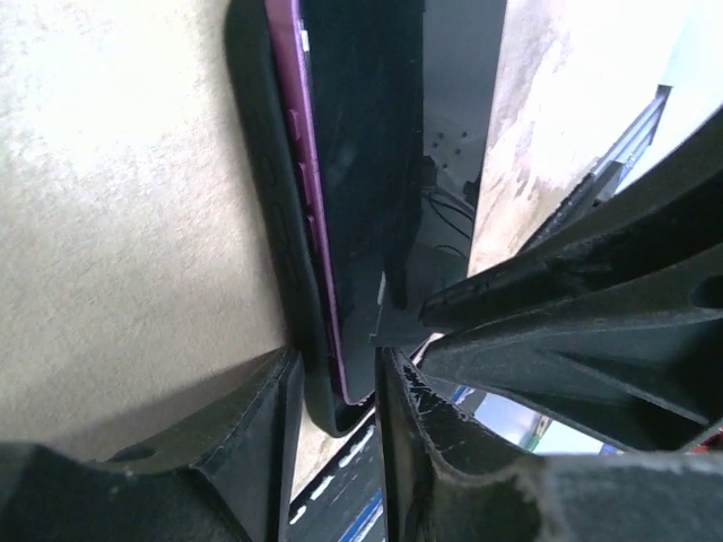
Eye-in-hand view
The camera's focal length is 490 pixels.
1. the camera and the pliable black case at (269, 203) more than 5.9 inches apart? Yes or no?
no
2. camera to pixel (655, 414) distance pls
5.7 inches
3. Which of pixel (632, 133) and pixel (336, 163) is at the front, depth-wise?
pixel (336, 163)
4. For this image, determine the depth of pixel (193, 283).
4.3 inches
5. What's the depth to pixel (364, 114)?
4.4 inches
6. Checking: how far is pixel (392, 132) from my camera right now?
4.9 inches
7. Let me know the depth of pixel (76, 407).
3.8 inches
